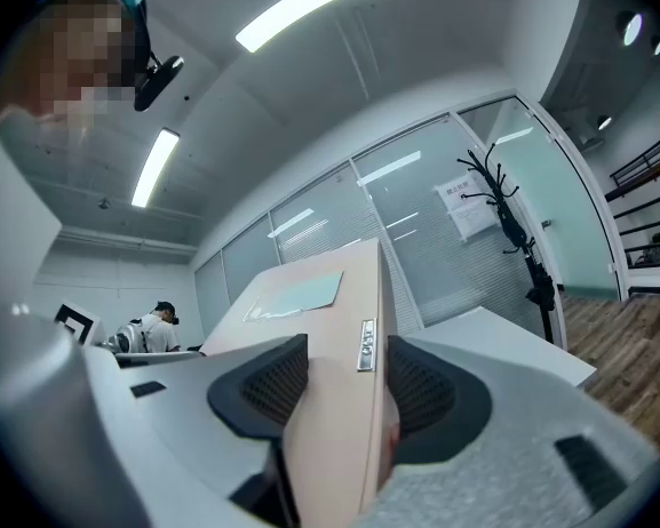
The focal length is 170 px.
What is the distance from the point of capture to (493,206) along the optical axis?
872 millimetres

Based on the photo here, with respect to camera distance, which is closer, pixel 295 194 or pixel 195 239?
pixel 295 194

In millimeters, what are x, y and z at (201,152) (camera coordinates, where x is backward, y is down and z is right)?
(-1887, -1571, -1900)

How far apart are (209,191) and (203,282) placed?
1578 millimetres

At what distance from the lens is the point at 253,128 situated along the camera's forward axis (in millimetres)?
1879

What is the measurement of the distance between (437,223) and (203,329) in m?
3.61

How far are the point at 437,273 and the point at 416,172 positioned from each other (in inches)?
32.45

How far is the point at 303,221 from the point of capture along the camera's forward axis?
1644mm

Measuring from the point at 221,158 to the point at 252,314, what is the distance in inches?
117.56

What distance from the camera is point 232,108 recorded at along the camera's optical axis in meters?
1.52

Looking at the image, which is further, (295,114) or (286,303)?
(295,114)

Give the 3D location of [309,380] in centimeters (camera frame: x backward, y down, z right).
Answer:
(-10.7, 8.1, -1.5)

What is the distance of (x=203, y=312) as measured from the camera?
99.75 inches

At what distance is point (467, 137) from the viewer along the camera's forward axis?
37.11 inches

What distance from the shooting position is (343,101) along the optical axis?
4.880 ft

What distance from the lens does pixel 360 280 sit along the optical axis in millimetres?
149

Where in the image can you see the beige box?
(335, 422)
